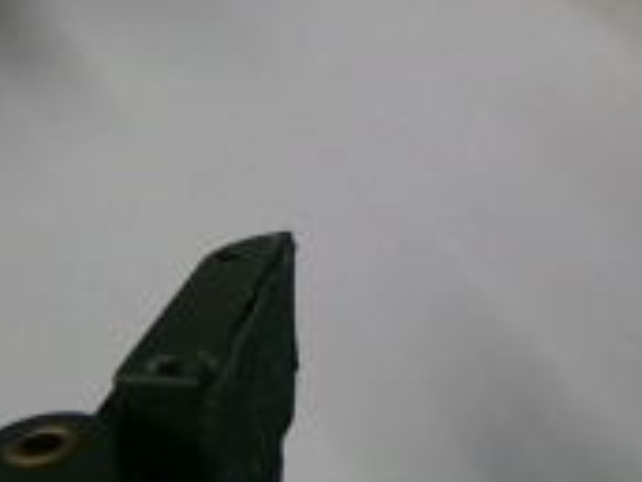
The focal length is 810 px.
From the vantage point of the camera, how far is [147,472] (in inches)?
2.88

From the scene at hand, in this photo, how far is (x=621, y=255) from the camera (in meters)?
0.171

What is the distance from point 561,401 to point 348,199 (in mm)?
76

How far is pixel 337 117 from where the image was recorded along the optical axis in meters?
0.224

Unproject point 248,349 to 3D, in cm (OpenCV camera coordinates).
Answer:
(-0.7, 1.1, 8.1)

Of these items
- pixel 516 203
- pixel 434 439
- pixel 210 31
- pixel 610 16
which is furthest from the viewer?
pixel 210 31

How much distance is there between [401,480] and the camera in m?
0.160

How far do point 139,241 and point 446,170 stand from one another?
0.274 ft

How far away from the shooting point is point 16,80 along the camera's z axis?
28.4 centimetres

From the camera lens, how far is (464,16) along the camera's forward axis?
0.230 meters

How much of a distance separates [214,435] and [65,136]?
20.4 cm

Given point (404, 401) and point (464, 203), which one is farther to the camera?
point (464, 203)

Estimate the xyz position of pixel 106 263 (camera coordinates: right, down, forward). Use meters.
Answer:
(-0.055, 0.006, 0.221)

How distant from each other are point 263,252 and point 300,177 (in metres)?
0.120

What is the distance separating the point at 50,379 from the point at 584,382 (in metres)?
0.127

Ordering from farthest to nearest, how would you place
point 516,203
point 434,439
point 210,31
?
point 210,31 → point 516,203 → point 434,439

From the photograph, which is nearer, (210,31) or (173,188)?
(173,188)

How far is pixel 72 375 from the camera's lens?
20.4 cm

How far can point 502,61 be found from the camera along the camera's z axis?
21.5cm

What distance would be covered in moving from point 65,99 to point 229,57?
56 millimetres

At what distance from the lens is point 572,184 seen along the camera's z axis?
18.5cm

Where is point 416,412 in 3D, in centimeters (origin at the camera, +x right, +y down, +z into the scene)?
(2.0, 3.6, 16.7)

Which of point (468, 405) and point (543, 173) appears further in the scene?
point (543, 173)
